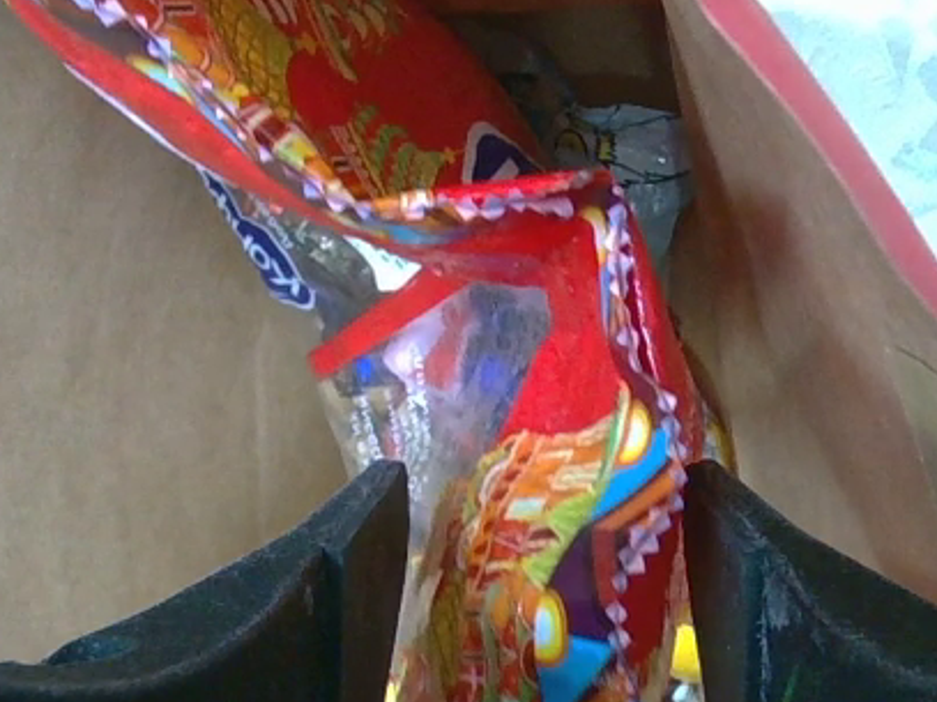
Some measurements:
Measured from the fingertips, the red packet seen at (560, 399) is 22 millimeters away.
